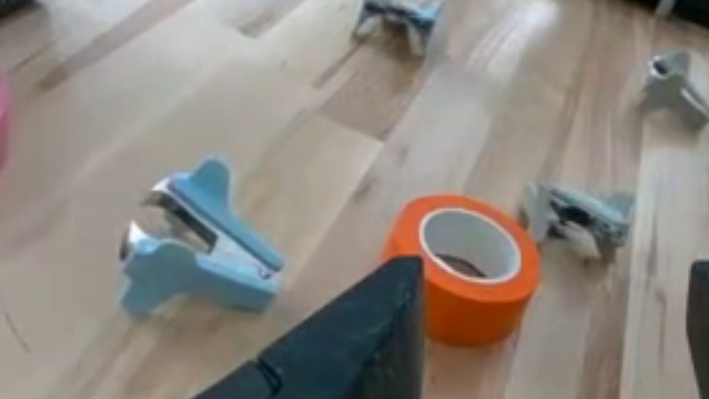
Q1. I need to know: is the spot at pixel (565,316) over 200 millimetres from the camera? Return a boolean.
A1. true

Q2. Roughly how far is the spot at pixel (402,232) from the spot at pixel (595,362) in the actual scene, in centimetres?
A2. ~9.6 centimetres

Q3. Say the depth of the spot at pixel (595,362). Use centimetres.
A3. Around 32.9 centimetres.

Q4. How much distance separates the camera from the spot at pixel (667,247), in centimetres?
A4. 40.6 centimetres or so.

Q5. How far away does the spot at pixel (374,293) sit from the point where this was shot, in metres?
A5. Around 0.094 metres.

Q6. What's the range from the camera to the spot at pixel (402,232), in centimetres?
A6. Around 32.7 centimetres.

